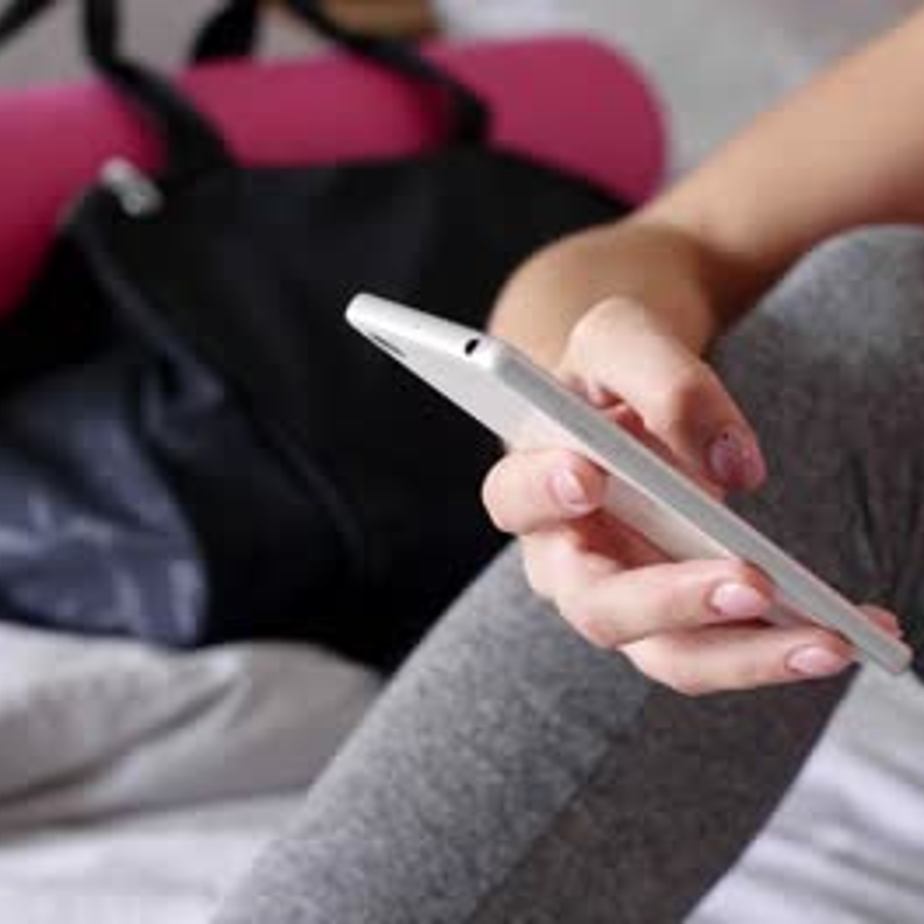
ok so the white smartphone at [614, 449] and the spot at [400, 768], which one is further away from the camera in this shot
the spot at [400, 768]
closest to cam between the spot at [915, 271] and the spot at [596, 589]?
the spot at [596, 589]
How far off is the spot at [915, 442] from whoever took this picture?
763 mm
Tell me how far it is between the white smartphone at [614, 449] and the spot at [596, 589].
68 mm
What's the spatial distance between the spot at [915, 442] and the spot at [400, 768]?
162 mm
